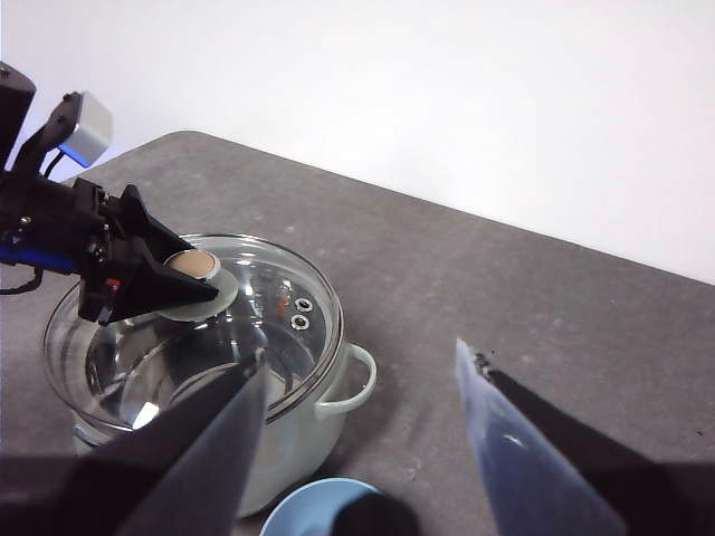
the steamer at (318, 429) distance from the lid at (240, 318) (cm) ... 16.4
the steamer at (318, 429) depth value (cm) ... 42.3
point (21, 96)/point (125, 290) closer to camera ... point (21, 96)
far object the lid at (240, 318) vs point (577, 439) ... lid at (240, 318)
